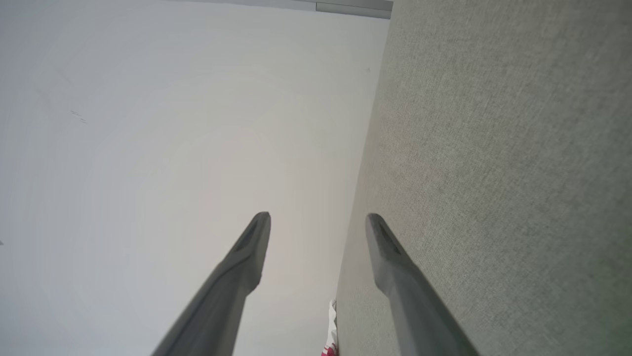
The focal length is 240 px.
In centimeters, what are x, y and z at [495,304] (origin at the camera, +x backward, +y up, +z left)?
(-13.4, -7.1, -10.1)

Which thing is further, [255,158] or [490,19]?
[255,158]

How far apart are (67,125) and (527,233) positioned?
0.796 metres

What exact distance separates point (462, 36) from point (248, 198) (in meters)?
0.587

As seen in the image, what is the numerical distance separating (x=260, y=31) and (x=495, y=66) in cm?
49.9

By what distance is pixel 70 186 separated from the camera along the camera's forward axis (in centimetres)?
58.4

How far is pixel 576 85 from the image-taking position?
0.096 meters

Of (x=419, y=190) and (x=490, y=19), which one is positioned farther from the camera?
(x=419, y=190)

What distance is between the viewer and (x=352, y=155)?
2.117 feet

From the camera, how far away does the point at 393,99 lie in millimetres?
268

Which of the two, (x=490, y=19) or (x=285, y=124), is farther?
(x=285, y=124)

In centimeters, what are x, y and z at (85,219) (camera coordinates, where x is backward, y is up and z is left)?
(-61.8, -10.9, 59.7)

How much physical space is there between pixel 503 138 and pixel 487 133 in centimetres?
1.2

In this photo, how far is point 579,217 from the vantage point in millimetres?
95

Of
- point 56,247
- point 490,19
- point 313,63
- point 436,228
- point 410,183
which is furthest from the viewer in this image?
point 56,247

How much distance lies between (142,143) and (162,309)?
1.740 feet

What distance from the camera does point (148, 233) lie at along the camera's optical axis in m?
0.659

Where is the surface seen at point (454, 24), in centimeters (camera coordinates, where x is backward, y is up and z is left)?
(-17.0, 10.9, -10.0)

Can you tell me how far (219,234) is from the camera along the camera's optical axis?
68.9 centimetres

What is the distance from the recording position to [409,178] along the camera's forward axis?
22.6cm

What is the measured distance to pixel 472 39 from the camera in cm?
15.3

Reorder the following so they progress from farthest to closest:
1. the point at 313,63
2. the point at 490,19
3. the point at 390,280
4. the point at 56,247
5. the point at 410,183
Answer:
the point at 56,247
the point at 313,63
the point at 410,183
the point at 490,19
the point at 390,280

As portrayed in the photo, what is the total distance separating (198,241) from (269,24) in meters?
0.583
